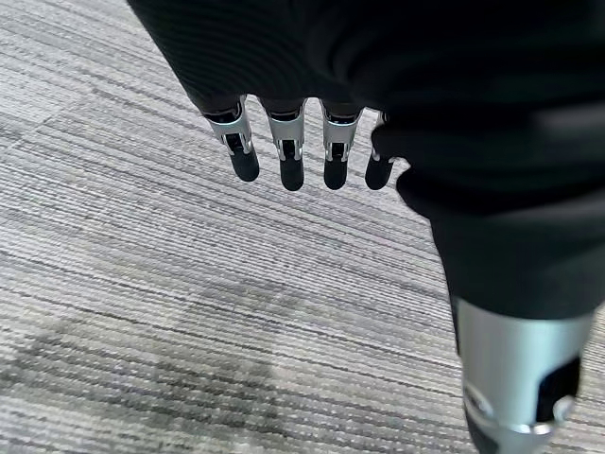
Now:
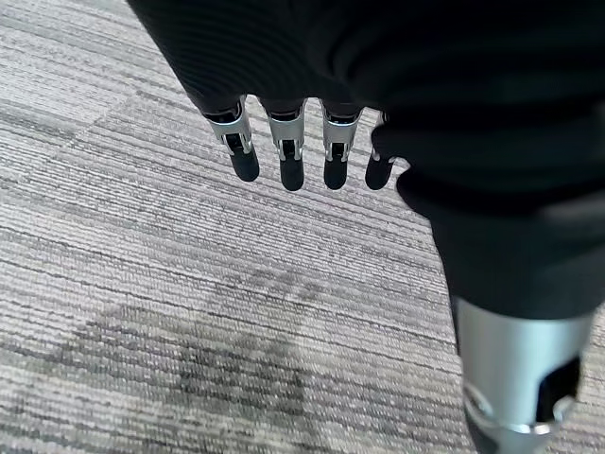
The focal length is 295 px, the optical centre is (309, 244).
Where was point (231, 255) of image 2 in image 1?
[181, 266]
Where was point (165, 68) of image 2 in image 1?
[126, 65]
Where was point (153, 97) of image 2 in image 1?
[110, 96]
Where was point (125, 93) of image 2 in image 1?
[79, 91]
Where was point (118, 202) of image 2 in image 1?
[64, 209]
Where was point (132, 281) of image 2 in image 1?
[74, 292]
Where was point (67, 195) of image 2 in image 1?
[10, 200]
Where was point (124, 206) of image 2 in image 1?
[70, 213]
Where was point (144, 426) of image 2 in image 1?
[80, 440]
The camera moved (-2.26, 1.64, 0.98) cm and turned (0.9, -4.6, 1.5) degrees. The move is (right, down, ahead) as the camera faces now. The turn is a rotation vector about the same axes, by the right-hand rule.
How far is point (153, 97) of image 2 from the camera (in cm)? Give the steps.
Same point in image 1: (110, 96)
Lens distortion: small
Corrected for the turn = (110, 96) rotated by (-0.9, 4.6, -1.5) degrees = (141, 113)
Disparity in y = 113 − 97 = 16 px
Pixels from centre = 113 − 244 = -131 px
Depth = (focal length × move down − pixels from centre × move ahead) / disparity = (295 × 1.64 − (-131) × 0.98) / 16 = (483.8 − (-128.38)) / 16 = 612.18 / 16 = 38.3 cm
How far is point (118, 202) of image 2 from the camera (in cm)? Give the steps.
Same point in image 1: (64, 209)
Lens distortion: small
Corrected for the turn = (64, 209) rotated by (-0.9, 4.6, -1.5) degrees = (101, 221)
Disparity in y = 221 − 202 = 19 px
Pixels from centre = 221 − 244 = -23 px
Depth = (focal length × move down − pixels from centre × move ahead) / disparity = (295 × 1.64 − (-23) × 0.98) / 19 = (483.8 − (-22.54)) / 19 = 506.34 / 19 = 26.6 cm
